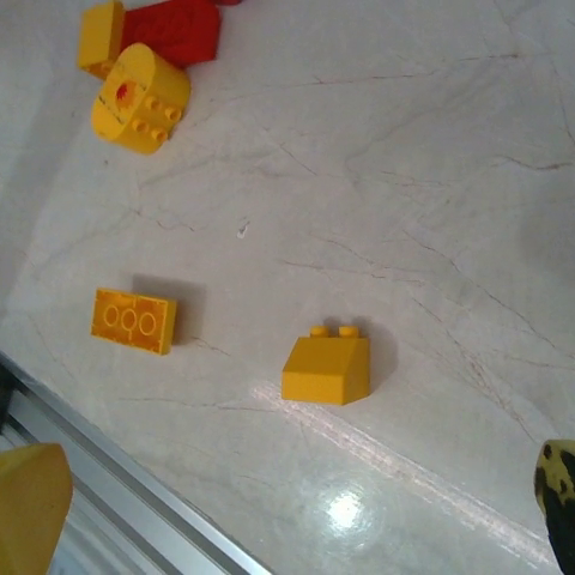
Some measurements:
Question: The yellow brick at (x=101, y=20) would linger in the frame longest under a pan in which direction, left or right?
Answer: left

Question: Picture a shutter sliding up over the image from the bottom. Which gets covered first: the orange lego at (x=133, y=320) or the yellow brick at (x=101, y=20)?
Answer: the orange lego

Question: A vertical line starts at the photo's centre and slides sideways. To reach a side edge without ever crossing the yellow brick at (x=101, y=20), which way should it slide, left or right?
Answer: right

